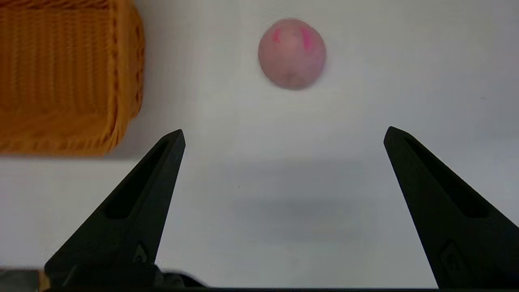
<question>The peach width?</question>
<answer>7.1 centimetres.</answer>
